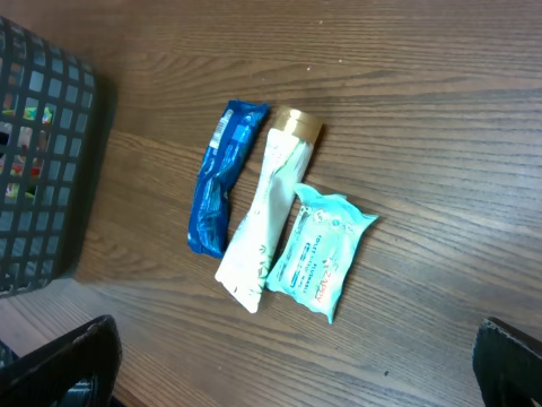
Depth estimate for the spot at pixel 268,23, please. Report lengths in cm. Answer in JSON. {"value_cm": 44.1}
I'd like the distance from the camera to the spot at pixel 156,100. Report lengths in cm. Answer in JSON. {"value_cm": 53.5}
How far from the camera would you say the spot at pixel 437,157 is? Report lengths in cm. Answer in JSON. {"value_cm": 32.6}
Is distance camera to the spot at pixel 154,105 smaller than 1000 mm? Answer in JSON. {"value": true}
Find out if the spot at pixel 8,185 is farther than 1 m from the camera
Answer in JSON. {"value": false}
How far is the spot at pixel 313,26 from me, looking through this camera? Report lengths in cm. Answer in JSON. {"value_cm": 40.7}
